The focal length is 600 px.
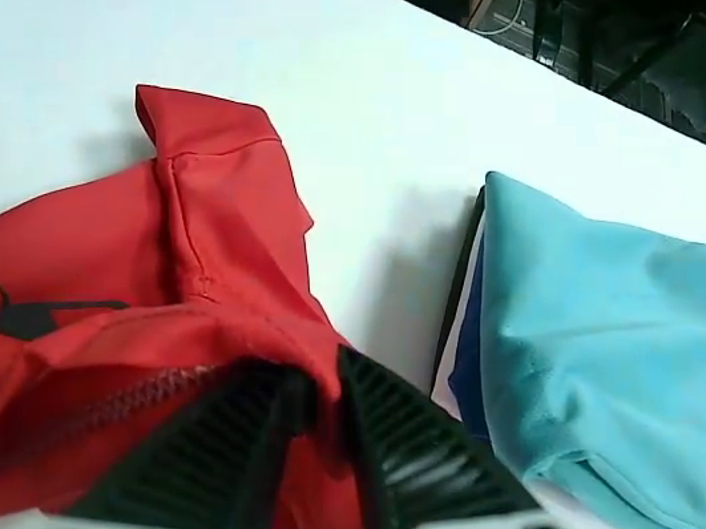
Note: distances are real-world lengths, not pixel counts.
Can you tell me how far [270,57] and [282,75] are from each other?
0.54 inches

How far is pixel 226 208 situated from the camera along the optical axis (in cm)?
22.9

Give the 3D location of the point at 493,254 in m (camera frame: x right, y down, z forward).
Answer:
(0.055, -0.004, 0.233)

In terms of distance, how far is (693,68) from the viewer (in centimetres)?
181.0

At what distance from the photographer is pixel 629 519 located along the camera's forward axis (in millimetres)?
177

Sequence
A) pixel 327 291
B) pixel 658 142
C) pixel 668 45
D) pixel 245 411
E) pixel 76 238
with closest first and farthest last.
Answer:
pixel 245 411 → pixel 76 238 → pixel 327 291 → pixel 658 142 → pixel 668 45

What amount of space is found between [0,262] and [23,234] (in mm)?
12

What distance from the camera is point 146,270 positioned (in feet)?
0.73

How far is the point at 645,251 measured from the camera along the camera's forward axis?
0.26 meters

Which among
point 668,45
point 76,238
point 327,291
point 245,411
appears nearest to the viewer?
point 245,411

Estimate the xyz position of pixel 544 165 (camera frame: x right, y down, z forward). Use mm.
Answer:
(115, -60, 362)

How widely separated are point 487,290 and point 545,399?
0.182 feet

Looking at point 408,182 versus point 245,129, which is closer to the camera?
point 245,129

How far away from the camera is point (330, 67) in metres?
0.35

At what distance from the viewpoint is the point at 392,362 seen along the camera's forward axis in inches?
10.27

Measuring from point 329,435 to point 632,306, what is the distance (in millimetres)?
152

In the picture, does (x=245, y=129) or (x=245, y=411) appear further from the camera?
(x=245, y=129)

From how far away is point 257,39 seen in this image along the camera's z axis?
1.131 ft

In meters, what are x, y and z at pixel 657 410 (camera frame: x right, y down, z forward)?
(0.100, 0.048, 0.197)

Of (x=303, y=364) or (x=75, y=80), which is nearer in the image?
(x=303, y=364)

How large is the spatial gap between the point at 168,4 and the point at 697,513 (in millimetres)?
340

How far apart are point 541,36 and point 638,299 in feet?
5.33

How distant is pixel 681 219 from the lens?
0.37 m
